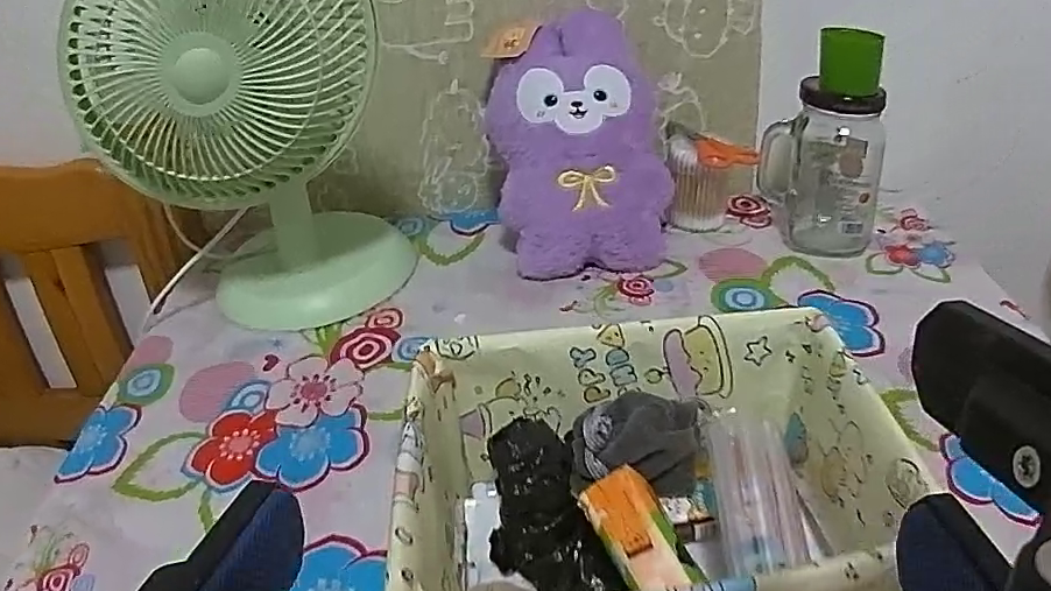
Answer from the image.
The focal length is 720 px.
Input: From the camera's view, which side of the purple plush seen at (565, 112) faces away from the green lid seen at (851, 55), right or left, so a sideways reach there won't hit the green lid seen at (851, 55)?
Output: Left.
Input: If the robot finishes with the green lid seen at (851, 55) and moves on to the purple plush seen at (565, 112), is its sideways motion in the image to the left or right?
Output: Left.
